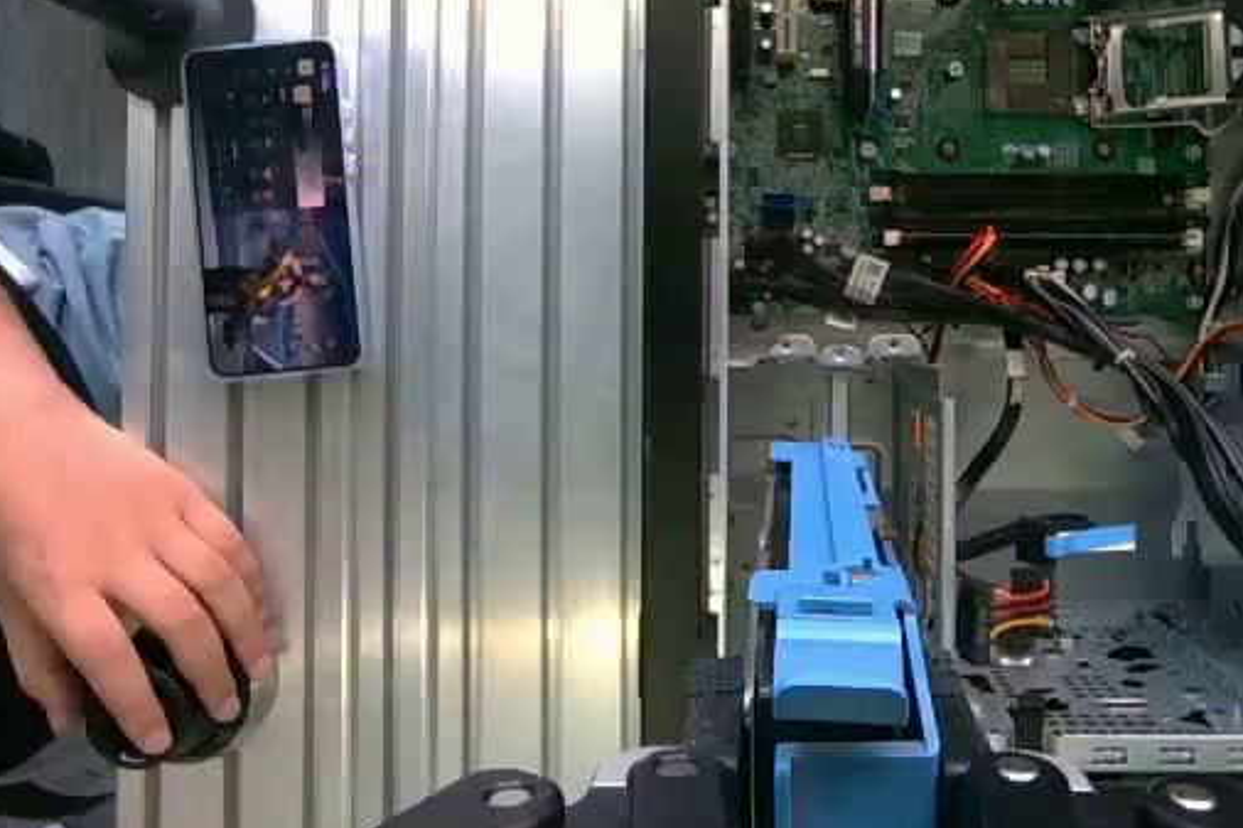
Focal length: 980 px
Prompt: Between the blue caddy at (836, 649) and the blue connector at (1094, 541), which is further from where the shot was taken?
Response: The blue connector

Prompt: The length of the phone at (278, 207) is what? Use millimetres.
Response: Approximately 160 millimetres

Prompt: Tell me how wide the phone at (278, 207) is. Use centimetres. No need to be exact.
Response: Approximately 8 centimetres

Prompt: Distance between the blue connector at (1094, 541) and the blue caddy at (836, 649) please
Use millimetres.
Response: Approximately 205 millimetres

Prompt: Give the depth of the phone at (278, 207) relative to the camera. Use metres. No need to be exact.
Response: Approximately 0.47 metres

